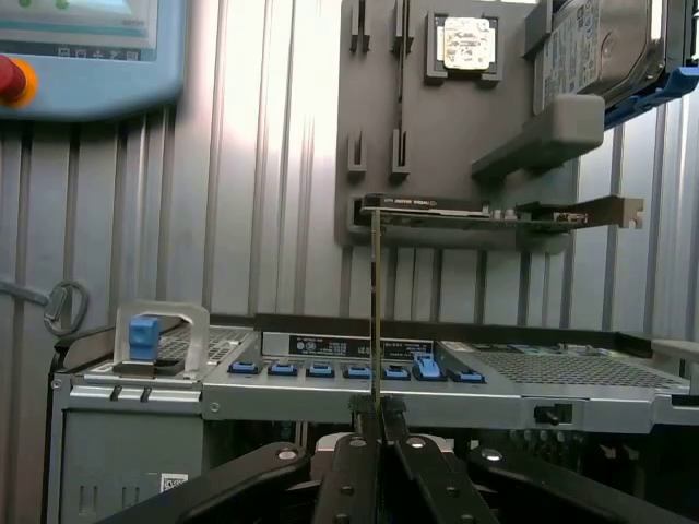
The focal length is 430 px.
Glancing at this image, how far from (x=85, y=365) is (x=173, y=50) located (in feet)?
0.81

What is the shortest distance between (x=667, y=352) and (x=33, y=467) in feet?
1.70

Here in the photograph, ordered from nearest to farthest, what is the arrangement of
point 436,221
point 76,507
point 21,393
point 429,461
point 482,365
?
point 429,461 → point 76,507 → point 482,365 → point 436,221 → point 21,393

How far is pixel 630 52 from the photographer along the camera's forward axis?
24.9 cm

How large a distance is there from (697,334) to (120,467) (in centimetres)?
46.9

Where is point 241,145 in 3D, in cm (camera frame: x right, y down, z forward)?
(-9.1, -10.4, 36.8)

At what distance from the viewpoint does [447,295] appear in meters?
0.38

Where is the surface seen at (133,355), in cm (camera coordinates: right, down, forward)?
(-10.6, 4.3, 21.1)

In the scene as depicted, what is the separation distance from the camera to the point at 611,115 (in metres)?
0.28

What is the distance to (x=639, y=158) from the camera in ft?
1.27

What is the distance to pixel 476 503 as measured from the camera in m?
0.08

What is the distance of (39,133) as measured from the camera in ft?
1.18

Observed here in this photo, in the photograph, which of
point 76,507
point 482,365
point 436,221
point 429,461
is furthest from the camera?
point 436,221

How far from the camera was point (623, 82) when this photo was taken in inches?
10.01

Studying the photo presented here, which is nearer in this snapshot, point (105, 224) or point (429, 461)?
point (429, 461)

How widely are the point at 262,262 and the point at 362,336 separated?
0.347ft

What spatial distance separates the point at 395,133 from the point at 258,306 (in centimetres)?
18.5

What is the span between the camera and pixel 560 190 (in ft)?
1.25

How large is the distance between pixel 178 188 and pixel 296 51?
156 mm

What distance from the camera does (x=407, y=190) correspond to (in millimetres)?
367

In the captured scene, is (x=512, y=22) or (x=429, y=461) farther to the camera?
(x=512, y=22)

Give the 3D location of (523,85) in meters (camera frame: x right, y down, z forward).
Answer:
(0.153, -0.159, 0.373)

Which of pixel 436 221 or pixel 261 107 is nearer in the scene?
pixel 436 221
